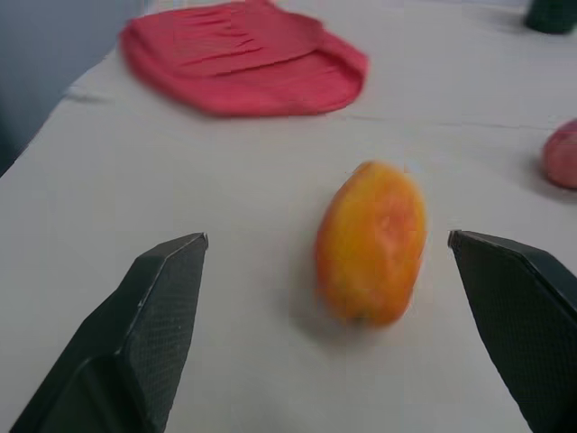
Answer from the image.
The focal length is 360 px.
Quick one: the spot at (390, 185) or the spot at (297, 103), which is farther out from the camera? -> spot at (297, 103)
Of the spot at (201, 243) and the spot at (380, 257), is the latter farther from the camera? -> yes
Is the spot at (289, 286) set back farther from the camera than the spot at (158, 50)? -> no
What is the true 3D distance from the spot at (390, 185) to the spot at (289, 286)? Use meters. Digits only. -> 0.076
